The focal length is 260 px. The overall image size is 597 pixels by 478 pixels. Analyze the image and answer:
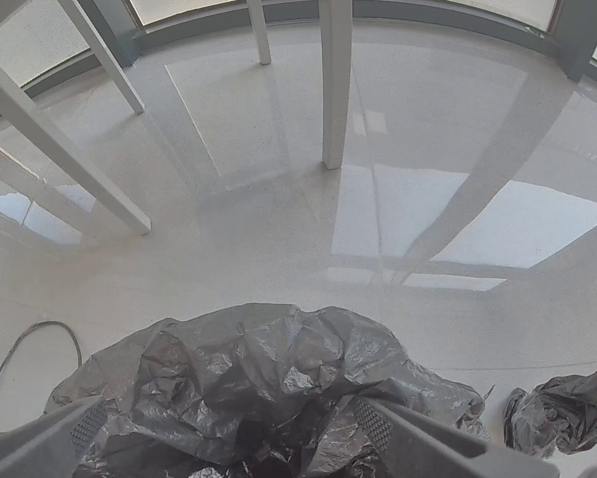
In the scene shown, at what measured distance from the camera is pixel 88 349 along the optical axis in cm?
30.8

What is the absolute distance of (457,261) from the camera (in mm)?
358

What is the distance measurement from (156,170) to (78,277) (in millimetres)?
253

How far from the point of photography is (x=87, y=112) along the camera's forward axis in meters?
0.594

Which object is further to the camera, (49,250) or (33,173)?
(33,173)

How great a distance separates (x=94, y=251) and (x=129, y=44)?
73.8 centimetres

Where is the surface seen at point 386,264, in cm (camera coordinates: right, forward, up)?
(11.9, 35.8, -3.3)

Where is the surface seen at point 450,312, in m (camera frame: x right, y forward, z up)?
(0.202, 0.328, -0.089)

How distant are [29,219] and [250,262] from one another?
596 millimetres

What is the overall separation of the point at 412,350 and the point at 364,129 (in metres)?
0.365

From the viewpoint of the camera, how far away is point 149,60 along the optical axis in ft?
2.195

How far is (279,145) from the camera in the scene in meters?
0.458

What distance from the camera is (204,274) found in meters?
0.358

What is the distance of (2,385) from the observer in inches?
10.03

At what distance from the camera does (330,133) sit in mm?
367

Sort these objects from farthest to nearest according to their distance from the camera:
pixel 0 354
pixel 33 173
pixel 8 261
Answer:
pixel 33 173, pixel 8 261, pixel 0 354

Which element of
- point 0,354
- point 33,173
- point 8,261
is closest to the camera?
point 0,354

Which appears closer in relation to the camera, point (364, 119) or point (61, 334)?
point (61, 334)

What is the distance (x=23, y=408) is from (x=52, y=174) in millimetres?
575

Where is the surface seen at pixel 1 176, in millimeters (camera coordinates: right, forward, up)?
(-982, 528, 261)

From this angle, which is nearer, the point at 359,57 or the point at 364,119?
the point at 364,119

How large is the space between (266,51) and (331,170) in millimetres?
370

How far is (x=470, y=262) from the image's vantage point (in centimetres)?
35.6
